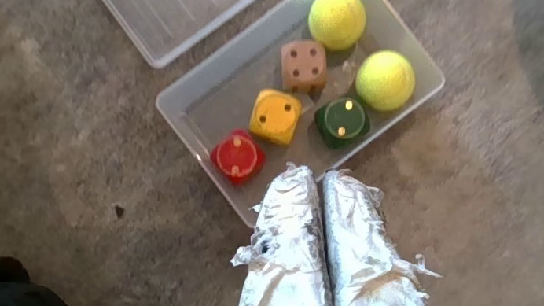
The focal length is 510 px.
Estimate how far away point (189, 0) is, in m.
0.62
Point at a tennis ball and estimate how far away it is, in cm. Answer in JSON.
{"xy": [337, 17], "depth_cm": 55.4}
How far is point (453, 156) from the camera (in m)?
0.62
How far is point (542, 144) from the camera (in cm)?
61.8
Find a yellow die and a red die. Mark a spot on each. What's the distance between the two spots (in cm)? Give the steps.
Yellow die: at (277, 108), depth ~ 56.6 cm
Red die: at (236, 155), depth ~ 57.0 cm
Difference in the image plane ~ 7.0 cm
Depth difference = 57.0 - 56.6 = 0.4 cm
Total distance = sqrt(difference in the image plane**2 + depth difference**2) = sqrt(7.0**2 + 0.4**2) = 7.0 cm
